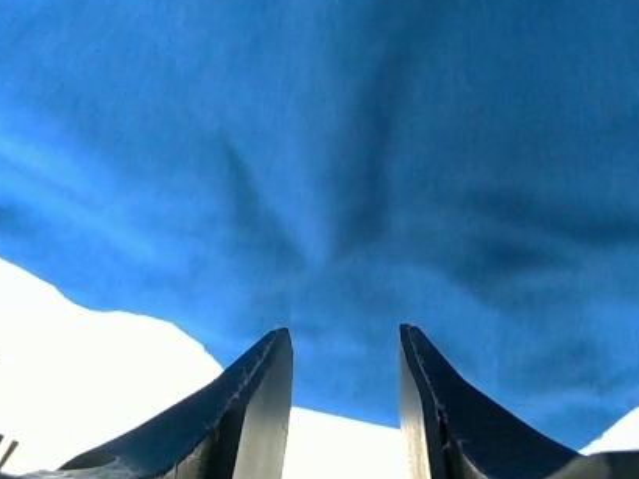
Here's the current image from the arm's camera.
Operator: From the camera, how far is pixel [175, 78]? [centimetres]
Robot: I'd estimate 15.1 centimetres.
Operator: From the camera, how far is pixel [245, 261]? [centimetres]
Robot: I'd estimate 20.1 centimetres.
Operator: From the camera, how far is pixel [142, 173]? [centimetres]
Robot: I'd estimate 18.5 centimetres.
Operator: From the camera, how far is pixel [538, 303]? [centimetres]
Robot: I'd estimate 16.0 centimetres.
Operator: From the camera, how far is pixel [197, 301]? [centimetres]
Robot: I'd estimate 23.4 centimetres.
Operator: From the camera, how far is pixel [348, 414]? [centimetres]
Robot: I'd estimate 24.4 centimetres.
